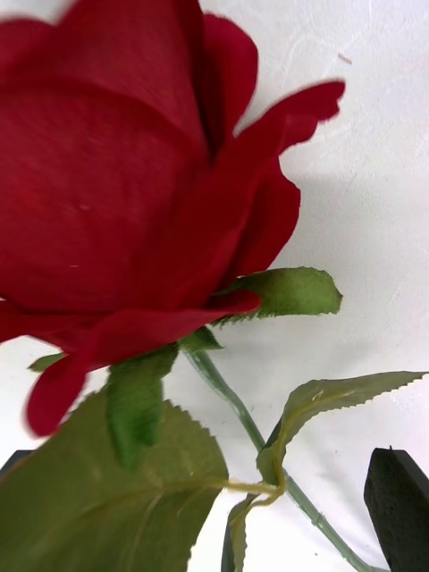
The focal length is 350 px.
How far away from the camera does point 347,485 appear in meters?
0.172

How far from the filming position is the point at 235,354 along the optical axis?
0.445ft

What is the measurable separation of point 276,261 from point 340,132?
43 millimetres

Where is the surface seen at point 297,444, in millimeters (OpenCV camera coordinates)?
(38, 72, 158)

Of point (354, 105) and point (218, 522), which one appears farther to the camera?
point (218, 522)

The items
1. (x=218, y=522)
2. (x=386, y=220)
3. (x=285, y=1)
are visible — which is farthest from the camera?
(x=218, y=522)

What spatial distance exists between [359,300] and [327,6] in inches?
3.49

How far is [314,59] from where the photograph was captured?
93 millimetres

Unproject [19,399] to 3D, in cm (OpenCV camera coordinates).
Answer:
(-8.1, 4.7, 14.5)

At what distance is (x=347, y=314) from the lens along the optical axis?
0.128m

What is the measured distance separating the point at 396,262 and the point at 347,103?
5.5cm

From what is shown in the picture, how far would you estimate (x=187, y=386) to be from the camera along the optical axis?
0.143 meters

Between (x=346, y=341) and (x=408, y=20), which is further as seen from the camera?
(x=346, y=341)

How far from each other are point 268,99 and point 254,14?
0.066ft

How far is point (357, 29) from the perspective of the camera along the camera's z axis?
9.1 cm

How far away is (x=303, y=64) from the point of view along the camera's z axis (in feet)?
0.309

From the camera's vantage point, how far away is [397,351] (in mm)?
136

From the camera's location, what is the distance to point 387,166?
0.347 ft

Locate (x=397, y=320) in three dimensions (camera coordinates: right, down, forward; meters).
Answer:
(0.069, 0.013, 0.130)

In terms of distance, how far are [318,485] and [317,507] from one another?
1.7 cm

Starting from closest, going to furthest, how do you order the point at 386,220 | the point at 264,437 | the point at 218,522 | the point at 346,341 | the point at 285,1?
the point at 285,1
the point at 386,220
the point at 346,341
the point at 264,437
the point at 218,522

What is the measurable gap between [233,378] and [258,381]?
0.034 feet

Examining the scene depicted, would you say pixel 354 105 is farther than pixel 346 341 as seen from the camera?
No
